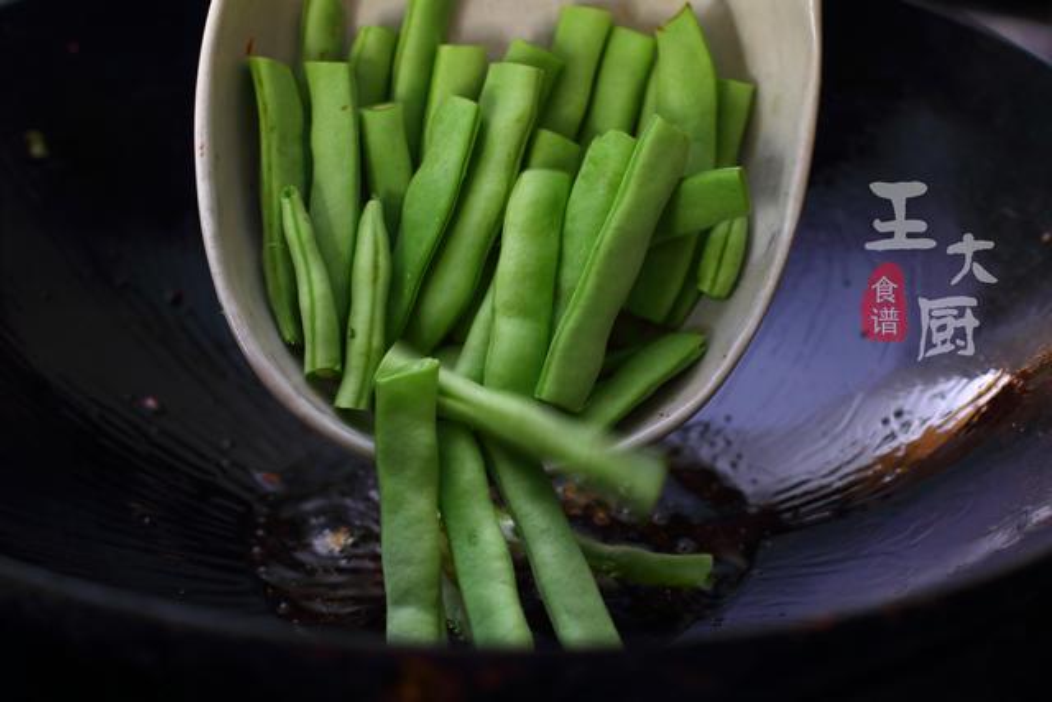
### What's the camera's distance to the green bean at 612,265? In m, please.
0.411 m

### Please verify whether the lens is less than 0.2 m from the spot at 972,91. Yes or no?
no

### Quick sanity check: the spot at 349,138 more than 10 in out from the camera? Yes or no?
yes

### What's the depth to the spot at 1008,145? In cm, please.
49.7 cm

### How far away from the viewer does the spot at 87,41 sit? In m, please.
0.520 m

